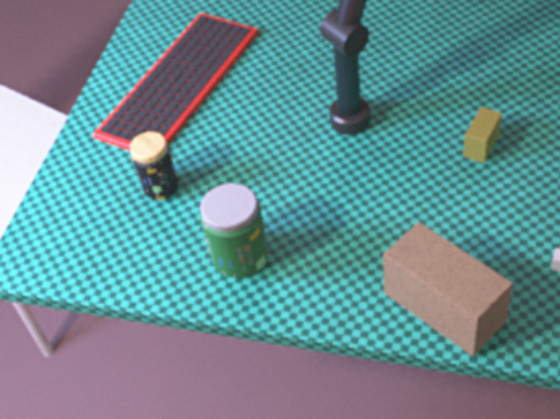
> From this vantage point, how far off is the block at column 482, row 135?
Its depth is about 4.8 feet.
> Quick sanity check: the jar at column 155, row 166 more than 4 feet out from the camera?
Yes.
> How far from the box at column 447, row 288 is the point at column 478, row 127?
1.2 feet
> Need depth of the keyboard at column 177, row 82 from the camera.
5.5 feet from the camera.
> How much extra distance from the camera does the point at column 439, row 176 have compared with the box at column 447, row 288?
The point at column 439, row 176 is 0.9 feet farther back.
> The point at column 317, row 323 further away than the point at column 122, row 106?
No.
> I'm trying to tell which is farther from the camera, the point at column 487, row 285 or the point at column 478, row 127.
It would be the point at column 478, row 127.
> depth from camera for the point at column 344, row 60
Around 4.8 feet.
